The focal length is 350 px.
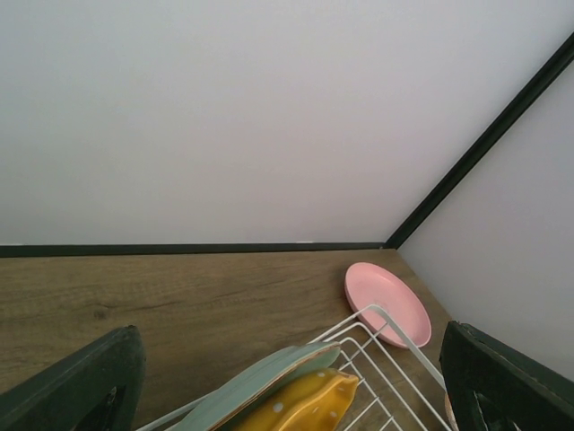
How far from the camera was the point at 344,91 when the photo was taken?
529 millimetres

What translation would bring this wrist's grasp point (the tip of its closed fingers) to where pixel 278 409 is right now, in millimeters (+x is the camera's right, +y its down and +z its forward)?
(-9, 91, 134)

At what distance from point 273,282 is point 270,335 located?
111 mm

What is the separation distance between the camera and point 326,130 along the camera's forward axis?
0.569 metres

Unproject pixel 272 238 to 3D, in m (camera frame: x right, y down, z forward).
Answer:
(-0.037, 0.040, 0.708)

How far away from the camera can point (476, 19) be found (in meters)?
0.556

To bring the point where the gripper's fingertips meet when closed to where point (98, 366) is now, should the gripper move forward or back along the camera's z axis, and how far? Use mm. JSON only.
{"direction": "back", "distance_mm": 21}

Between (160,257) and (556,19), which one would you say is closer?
(160,257)

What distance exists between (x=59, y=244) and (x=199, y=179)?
207mm

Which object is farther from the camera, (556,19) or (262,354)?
(556,19)

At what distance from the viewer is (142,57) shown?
36.1 cm

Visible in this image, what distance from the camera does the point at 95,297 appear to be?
427 mm

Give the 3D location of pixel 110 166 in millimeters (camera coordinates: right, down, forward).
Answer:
(-222, -64, 431)

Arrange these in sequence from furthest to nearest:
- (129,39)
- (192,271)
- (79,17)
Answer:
(192,271) → (129,39) → (79,17)

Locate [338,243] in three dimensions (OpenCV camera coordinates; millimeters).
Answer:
(116, 61, 856)

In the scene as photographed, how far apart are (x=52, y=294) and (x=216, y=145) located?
0.270 meters

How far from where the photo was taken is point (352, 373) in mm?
539

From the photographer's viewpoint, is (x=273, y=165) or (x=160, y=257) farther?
(x=273, y=165)

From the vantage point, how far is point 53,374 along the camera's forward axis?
6.5 cm

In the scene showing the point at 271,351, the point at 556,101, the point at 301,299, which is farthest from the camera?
the point at 556,101

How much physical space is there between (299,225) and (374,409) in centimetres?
35.6

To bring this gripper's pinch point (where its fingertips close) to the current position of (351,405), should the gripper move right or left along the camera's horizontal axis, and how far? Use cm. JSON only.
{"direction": "right", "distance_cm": 8.5}

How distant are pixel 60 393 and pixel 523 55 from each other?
874mm

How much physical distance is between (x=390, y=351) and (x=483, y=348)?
601 mm

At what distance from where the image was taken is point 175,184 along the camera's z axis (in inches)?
19.60

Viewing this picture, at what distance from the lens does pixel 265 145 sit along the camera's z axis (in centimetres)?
52.8

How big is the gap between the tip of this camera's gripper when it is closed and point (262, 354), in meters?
0.422
